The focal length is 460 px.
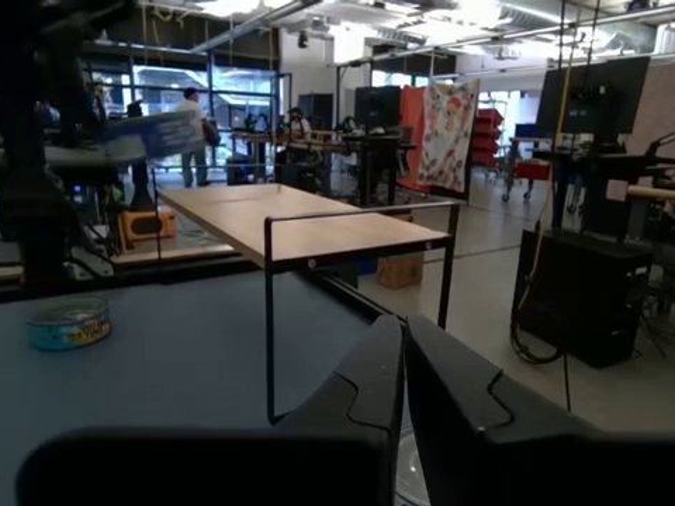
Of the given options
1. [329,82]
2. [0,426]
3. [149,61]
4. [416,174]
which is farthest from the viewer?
[416,174]

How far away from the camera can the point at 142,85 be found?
13.768ft

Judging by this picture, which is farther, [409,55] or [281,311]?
[409,55]

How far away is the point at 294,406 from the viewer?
0.416m

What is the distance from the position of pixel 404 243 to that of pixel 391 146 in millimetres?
4078

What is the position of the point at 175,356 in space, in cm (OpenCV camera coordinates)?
(-17.7, 11.3, 50.3)

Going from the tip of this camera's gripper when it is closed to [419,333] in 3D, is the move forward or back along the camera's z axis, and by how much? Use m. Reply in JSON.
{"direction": "back", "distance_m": 0.018}

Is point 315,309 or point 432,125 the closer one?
point 315,309

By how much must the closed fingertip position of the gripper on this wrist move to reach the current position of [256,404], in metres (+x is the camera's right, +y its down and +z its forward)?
(-0.089, 0.119, 0.312)

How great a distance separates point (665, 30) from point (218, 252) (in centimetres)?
537.8

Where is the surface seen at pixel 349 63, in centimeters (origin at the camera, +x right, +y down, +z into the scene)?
(12.3, -189.7, 458.9)

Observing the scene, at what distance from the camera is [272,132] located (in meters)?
4.386

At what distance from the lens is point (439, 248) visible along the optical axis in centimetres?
44.9

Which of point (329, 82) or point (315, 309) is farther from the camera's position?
point (329, 82)

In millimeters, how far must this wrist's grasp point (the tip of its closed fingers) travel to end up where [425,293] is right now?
3001

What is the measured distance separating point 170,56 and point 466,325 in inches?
146.07

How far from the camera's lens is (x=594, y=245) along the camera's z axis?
221.5 cm

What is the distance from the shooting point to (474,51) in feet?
15.420

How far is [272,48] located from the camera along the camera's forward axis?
14.829ft

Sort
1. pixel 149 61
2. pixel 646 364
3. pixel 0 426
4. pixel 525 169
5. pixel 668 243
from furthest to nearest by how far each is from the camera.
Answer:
pixel 525 169, pixel 149 61, pixel 668 243, pixel 646 364, pixel 0 426

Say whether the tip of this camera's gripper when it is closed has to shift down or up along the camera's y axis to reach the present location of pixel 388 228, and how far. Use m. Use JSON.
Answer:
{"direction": "up", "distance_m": 0.045}

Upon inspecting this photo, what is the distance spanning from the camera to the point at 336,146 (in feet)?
13.849

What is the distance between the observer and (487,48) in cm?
467.4

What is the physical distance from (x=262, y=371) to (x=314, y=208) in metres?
0.209

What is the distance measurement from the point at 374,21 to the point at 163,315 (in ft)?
15.374

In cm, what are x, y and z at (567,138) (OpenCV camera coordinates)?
(149.5, -74.5, 290.3)

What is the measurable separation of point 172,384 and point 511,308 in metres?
2.669
